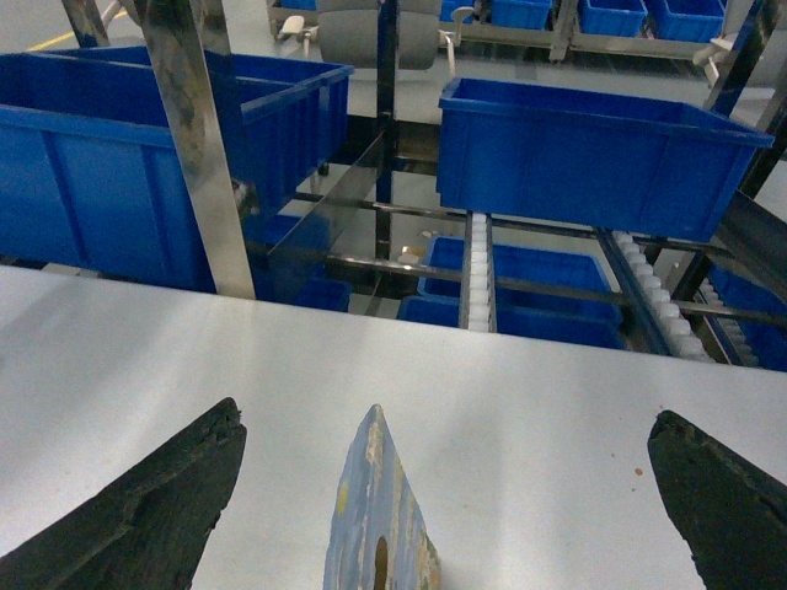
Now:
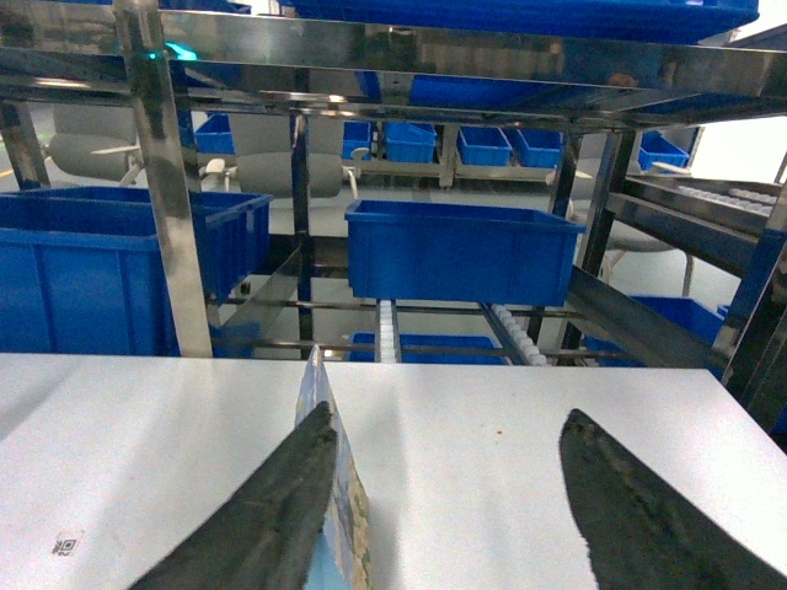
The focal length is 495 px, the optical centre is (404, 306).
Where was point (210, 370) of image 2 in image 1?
[250, 318]
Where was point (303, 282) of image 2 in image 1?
[383, 176]
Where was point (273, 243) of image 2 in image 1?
[351, 127]
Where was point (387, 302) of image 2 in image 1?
[482, 218]
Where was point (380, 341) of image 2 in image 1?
[470, 274]
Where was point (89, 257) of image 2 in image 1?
[106, 152]
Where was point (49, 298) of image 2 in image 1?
[69, 199]
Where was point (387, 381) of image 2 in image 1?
[479, 364]
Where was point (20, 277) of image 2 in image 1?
[32, 170]
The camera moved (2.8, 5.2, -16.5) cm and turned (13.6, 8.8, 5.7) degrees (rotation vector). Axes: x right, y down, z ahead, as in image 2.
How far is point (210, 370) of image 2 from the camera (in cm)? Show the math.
In image 1: (250, 318)
Lens distortion: small
Corrected for the turn = (250, 318) rotated by (-13.6, -8.8, -5.7) degrees = (162, 465)
Disparity in y = 465 − 370 = 95 px
Pixels from centre = 465 − 306 = 159 px
Depth = (focal length × move down − pixels from centre × move ahead) ÷ disparity = (495 × 5.2 − 159 × (-16.5)) ÷ 95 = (2574 − (-2623.5)) ÷ 95 = 5197.5 ÷ 95 = 54.7 cm
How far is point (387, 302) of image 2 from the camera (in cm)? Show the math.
In image 1: (482, 218)
Lens distortion: small
Corrected for the turn = (482, 218) rotated by (-13.6, -8.8, -5.7) degrees = (401, 333)
Disparity in y = 333 − 302 = 31 px
Pixels from centre = 333 − 306 = 27 px
Depth = (focal length × move down − pixels from centre × move ahead) ÷ disparity = (495 × 5.2 − 27 × (-16.5)) ÷ 31 = (2574 − (-445.5)) ÷ 31 = 3019.5 ÷ 31 = 97.4 cm
